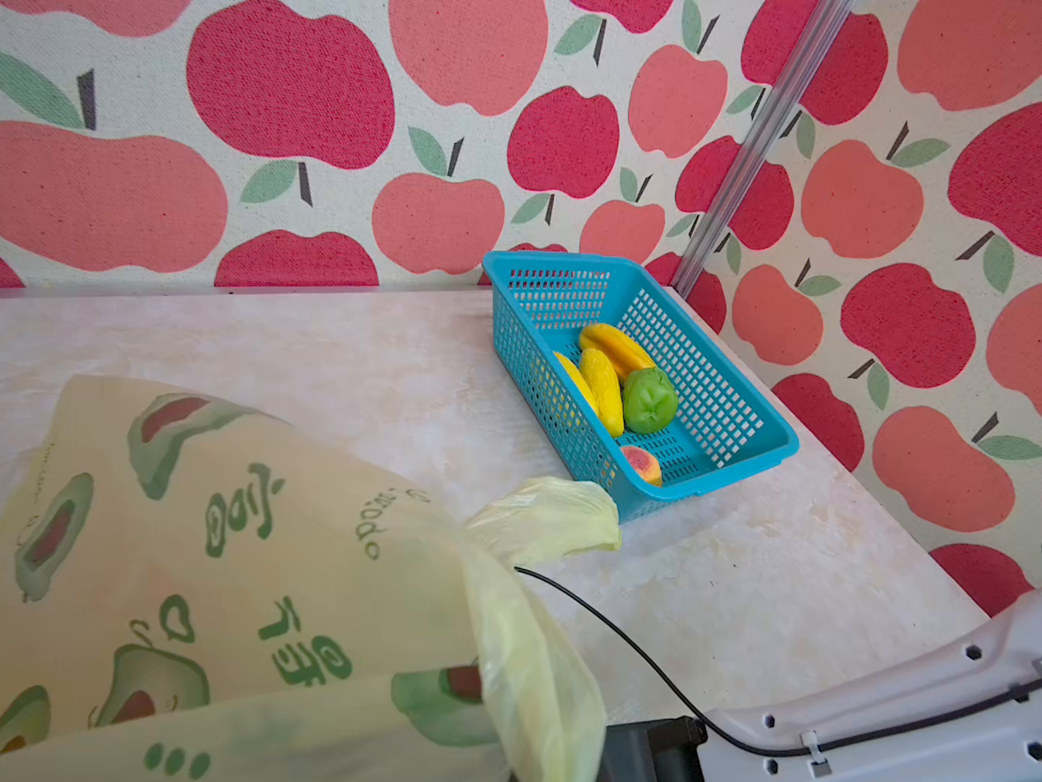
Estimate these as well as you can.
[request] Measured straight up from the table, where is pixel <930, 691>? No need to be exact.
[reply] around 22 cm
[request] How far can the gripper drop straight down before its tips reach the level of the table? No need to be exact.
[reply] around 28 cm
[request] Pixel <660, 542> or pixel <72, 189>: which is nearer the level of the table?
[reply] pixel <660, 542>
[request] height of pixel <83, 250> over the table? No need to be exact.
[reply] around 2 cm
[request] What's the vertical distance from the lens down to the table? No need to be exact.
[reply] around 38 cm
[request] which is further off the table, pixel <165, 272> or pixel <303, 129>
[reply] pixel <303, 129>
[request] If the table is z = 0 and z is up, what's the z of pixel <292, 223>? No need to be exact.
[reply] around 6 cm
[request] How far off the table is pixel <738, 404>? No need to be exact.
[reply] around 8 cm
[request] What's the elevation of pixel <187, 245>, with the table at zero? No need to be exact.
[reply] around 3 cm
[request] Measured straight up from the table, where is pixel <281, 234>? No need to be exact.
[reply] around 4 cm
